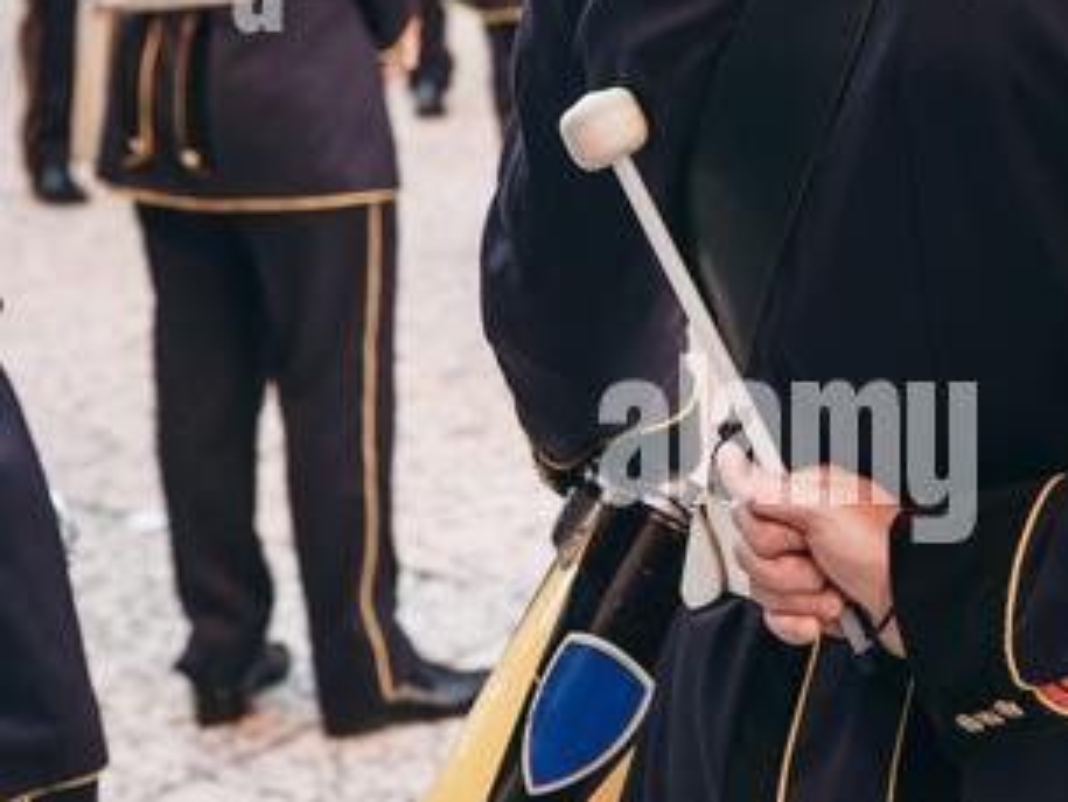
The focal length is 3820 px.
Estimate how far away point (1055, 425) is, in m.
2.33
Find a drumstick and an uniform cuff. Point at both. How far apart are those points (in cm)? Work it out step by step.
Drumstick: at (611, 152), depth ≈ 231.4 cm
Uniform cuff: at (985, 625), depth ≈ 230.5 cm
Offset across the image ≈ 36.5 cm
Depth offset = 231.4 - 230.5 = 0.9 cm
Distance = sqrt(offset across the image^2 + depth offset^2) = sqrt(36.5^2 + 0.9^2) = 36.5 cm
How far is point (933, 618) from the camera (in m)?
2.32
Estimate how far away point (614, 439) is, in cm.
268.1
